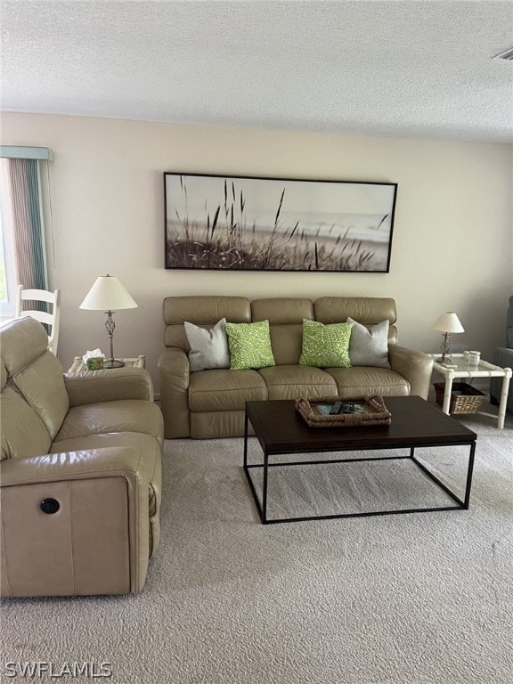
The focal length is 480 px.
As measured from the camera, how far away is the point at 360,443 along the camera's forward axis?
2.53 metres

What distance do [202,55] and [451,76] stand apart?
1394mm

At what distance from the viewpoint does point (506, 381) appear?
3.93 metres

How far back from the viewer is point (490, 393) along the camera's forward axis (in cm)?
439

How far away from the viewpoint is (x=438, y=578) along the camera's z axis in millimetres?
2160

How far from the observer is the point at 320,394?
358 cm

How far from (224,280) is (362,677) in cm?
326

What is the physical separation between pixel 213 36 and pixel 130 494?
6.78 ft

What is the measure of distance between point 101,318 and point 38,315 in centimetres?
52

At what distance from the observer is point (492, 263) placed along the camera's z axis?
4.78 metres

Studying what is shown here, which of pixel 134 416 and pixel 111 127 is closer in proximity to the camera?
pixel 134 416

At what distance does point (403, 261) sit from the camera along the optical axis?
15.2 feet

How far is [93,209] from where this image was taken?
160 inches

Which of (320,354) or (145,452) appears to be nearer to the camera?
(145,452)

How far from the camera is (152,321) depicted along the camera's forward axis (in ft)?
14.1

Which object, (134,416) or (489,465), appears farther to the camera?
(489,465)

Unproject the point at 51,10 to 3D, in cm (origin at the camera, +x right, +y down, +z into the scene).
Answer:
(-87, -140, 204)

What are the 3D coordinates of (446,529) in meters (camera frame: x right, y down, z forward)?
(0.99, 0.98, 2.53)

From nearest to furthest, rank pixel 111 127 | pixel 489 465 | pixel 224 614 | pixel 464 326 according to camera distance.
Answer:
pixel 224 614
pixel 489 465
pixel 111 127
pixel 464 326

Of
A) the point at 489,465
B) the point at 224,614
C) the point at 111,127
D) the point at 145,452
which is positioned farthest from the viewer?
the point at 111,127

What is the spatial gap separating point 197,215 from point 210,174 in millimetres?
365

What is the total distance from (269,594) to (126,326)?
2.80m

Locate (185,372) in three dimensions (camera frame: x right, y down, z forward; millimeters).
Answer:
(-509, 221, 3479)
